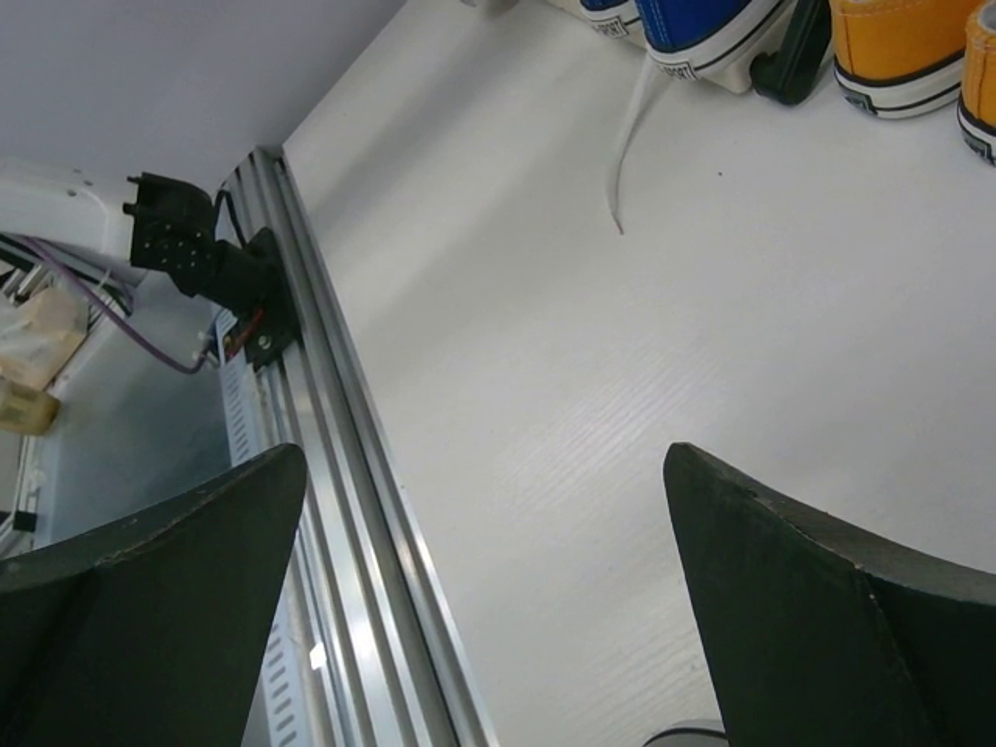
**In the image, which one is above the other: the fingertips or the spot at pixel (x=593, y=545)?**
The fingertips.

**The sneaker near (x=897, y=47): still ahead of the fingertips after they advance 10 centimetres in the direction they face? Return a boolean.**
True

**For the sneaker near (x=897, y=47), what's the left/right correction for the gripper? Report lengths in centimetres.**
Right: 19.1 centimetres.

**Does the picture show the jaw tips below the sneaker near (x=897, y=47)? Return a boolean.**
True.

